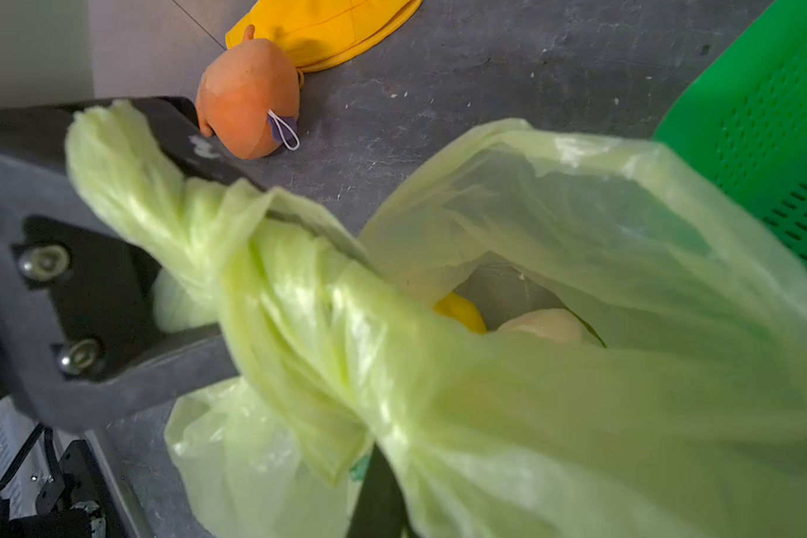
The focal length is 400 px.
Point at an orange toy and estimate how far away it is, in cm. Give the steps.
Position in the image: (249, 85)
Opposite edges: (210, 65), (297, 136)
Apparent span = sqrt((297 - 210)^2 + (136 - 65)^2) = 112 px
Physical span: about 11.3 cm
Depth = focal length * physical span / apparent span = 400 * 11.3 / 112 = 40.4 cm
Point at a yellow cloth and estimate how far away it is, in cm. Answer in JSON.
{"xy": [335, 3], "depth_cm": 47.5}
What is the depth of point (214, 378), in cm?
8.7
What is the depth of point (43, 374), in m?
0.093
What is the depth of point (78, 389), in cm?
9.3
